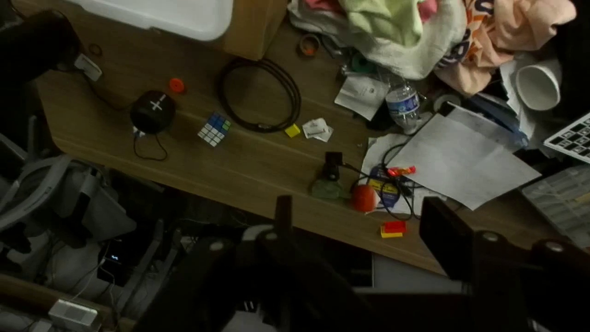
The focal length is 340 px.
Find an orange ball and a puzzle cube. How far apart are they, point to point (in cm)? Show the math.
Orange ball: pixel (364, 198), depth ≈ 97.1 cm
Puzzle cube: pixel (214, 129), depth ≈ 88.7 cm
Difference in the image plane ≈ 45.1 cm
Depth difference = 97.1 − 88.7 = 8.4 cm
Total distance = √(difference in the image plane² + depth difference²) = √(45.1² + 8.4²) = 45.9 cm
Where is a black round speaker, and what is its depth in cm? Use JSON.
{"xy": [153, 112], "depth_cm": 83.5}
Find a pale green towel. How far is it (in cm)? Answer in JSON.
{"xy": [387, 20], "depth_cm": 59.0}
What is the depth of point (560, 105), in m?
0.639
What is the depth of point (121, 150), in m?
1.085
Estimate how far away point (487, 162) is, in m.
0.846
